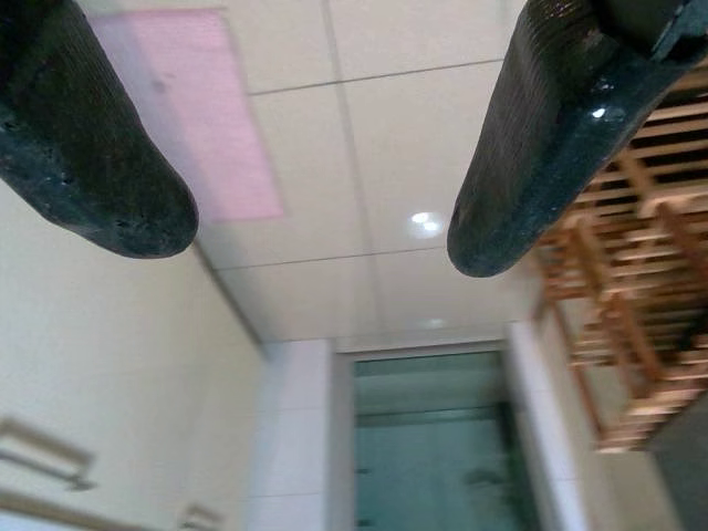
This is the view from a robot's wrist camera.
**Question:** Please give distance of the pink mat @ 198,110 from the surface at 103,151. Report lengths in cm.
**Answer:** 91.2 cm

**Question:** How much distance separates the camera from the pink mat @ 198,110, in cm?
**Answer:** 89.1 cm

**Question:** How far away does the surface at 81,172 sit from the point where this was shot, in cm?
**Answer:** 6.8 cm

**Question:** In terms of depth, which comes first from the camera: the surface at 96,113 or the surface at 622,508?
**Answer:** The surface at 96,113

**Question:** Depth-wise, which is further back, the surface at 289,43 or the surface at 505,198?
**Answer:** The surface at 289,43

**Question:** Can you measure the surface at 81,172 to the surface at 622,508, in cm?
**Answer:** 117.6 cm

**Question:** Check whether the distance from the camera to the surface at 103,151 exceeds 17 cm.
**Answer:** No

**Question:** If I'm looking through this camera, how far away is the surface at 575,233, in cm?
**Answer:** 85.2 cm

